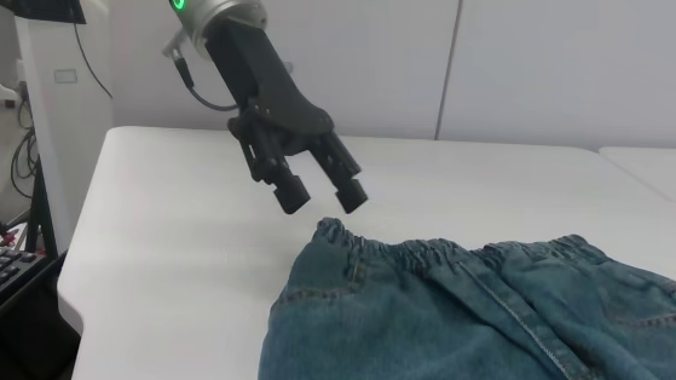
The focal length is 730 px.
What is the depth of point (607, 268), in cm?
55.5
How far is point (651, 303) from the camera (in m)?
0.528
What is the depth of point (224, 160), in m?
0.764
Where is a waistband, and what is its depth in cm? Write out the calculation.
Pixel: (414, 254)
Endpoints: (329, 242), (604, 261)
Size in the image = √((604 - 329)² + (261 - 242)²) = 276 px
Actual size ≈ 21.2 cm
Distance from the camera = focal length · actual size / size in the image = 730 · 21.2 / 276 = 56.1 cm
